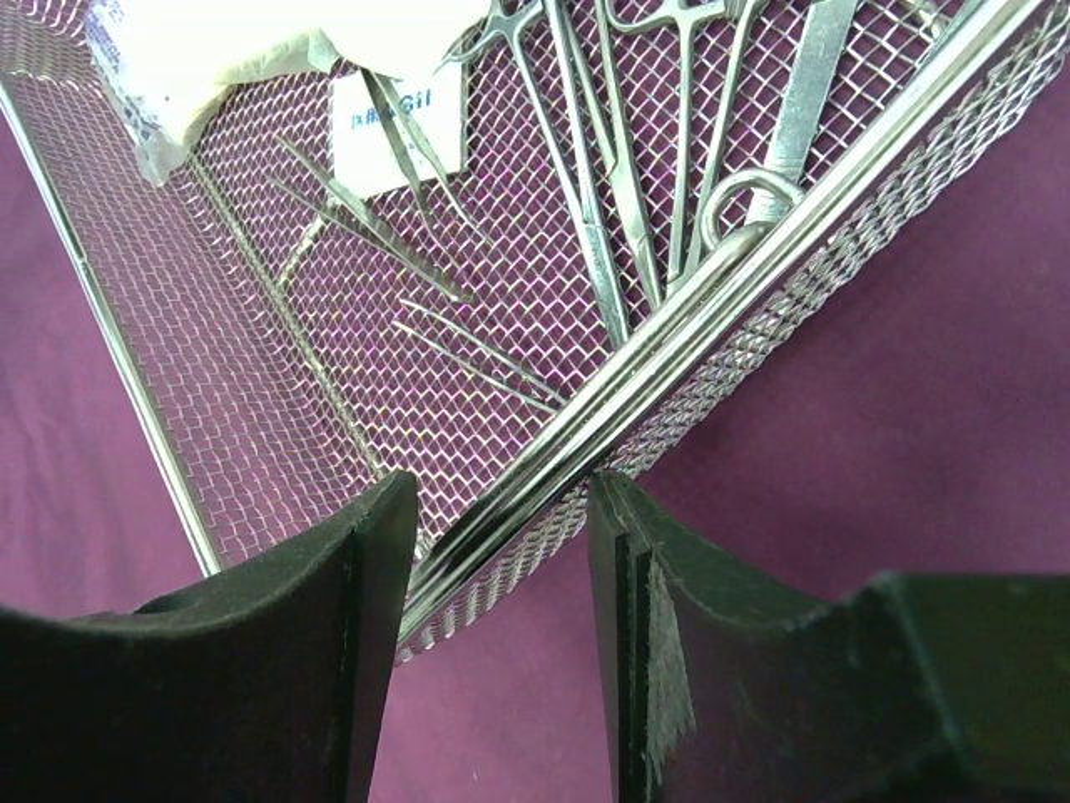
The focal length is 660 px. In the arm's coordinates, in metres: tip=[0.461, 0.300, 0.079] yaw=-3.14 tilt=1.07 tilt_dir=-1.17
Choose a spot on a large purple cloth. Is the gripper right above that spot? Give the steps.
Large purple cloth: pixel (900, 439)
Spot straight below the gripper: (500, 481)
Gap right in the image ~ 0.075 m
Gap up in the image ~ 0.010 m
Image right, in the arm's axes = (cos(yaw), sin(yaw)) = (cos(-3.14), sin(-3.14)) = (-1.000, -0.002)
Image up, in the arm's axes = (-sin(yaw), cos(yaw)) = (0.002, -1.000)
Move = gap right * image right + gap up * image up = 0.075 * (-1.000, -0.002) + 0.010 * (0.002, -1.000) = (-0.075, -0.010) m
New position = tip + move = (0.461, 0.300) + (-0.075, -0.010) = (0.386, 0.290) m
Distance to move = sqrt((-0.075)**2 + (-0.010)**2) = 0.076 m
Lined up (within 0.02 m)? 0.076 >= 0.02, so no
